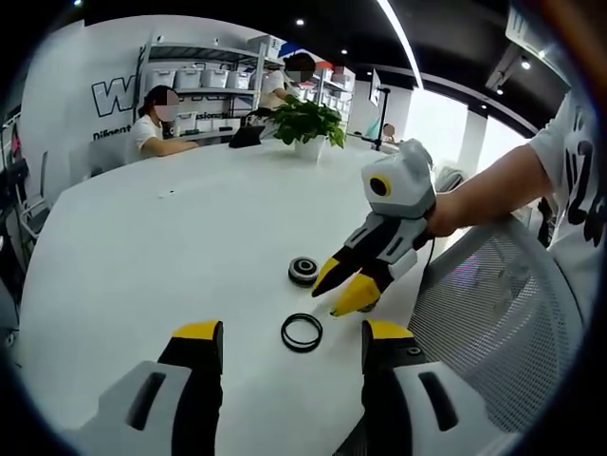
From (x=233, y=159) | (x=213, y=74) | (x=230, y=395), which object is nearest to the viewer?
(x=230, y=395)

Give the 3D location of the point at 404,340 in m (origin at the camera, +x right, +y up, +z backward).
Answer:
(0.051, -0.054, -0.079)

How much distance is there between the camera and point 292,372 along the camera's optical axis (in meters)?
0.162

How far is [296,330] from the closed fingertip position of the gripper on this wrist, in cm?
10.4

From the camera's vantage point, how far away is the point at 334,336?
0.663ft

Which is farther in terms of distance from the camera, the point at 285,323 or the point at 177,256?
the point at 177,256

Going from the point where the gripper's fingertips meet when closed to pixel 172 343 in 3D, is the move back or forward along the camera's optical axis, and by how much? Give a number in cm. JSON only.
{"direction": "back", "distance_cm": 4.5}

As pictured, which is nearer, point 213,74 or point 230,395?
point 230,395

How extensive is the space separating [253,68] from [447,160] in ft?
14.268

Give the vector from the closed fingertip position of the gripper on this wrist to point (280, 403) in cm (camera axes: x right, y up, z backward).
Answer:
(-2.3, -9.6, -1.7)

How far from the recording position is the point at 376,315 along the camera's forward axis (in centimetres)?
23.2

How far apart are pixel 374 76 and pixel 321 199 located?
1.822 meters

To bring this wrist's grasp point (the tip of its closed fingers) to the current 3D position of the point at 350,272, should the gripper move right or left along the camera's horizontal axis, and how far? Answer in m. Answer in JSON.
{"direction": "right", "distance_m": 0.053}

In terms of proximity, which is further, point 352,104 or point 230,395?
point 352,104

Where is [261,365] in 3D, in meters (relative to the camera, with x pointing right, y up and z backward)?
(-0.040, -0.131, -0.164)

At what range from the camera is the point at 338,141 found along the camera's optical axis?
78.0cm

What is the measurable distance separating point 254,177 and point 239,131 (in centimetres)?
51.7

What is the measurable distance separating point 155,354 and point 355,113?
523.5 centimetres

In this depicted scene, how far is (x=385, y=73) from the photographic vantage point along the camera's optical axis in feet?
11.275

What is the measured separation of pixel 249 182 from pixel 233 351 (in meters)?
0.487

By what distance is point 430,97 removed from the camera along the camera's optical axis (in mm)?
3188

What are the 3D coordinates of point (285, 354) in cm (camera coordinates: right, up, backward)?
(-1.6, -12.5, -17.8)

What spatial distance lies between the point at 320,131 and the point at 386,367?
34.65 inches

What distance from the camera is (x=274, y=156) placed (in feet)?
3.010

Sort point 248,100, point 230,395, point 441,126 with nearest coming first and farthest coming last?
point 230,395
point 248,100
point 441,126

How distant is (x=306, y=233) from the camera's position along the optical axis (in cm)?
37.3

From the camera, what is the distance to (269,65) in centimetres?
206.6
